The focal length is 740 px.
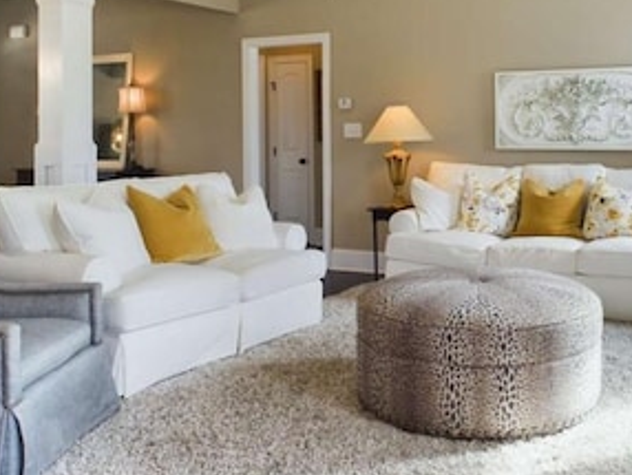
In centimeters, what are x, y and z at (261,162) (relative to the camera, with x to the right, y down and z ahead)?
(-50, -75, 735)

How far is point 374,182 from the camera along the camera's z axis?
20.3ft

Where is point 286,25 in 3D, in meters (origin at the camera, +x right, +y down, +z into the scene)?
(-0.26, -1.87, 6.43)

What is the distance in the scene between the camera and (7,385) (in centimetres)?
257

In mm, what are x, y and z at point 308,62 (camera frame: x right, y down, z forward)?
(-69, -1781, 7471)

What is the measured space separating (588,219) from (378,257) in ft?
6.50

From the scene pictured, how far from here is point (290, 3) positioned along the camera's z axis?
6.38m

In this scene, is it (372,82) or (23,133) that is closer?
(372,82)

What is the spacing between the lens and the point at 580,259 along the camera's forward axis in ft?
14.1

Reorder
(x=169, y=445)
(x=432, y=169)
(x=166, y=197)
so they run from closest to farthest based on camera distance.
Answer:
(x=169, y=445) < (x=166, y=197) < (x=432, y=169)

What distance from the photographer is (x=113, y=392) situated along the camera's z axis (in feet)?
10.7

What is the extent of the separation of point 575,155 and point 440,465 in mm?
3292

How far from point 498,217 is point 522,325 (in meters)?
2.32

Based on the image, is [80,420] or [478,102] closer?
[80,420]

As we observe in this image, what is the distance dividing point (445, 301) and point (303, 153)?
4.98 m

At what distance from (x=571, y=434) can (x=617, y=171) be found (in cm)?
259

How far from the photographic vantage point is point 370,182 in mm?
6217

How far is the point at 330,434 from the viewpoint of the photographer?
2.91 m

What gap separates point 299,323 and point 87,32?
2.71 metres

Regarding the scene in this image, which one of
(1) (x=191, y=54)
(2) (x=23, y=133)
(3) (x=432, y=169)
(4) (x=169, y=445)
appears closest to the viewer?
(4) (x=169, y=445)

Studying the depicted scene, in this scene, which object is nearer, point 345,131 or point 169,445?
point 169,445

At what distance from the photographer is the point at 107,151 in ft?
25.2

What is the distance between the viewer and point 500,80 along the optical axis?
5.40m
